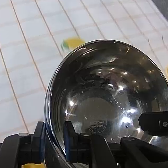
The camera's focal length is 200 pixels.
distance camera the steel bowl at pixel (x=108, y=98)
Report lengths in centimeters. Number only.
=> 20.6
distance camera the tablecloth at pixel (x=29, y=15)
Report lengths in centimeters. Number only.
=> 36.0
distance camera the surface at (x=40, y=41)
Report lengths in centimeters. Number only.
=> 34.4
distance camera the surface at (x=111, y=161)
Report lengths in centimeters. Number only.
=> 7.7
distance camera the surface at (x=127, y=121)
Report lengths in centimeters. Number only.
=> 20.4
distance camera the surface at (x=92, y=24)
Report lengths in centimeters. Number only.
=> 39.2
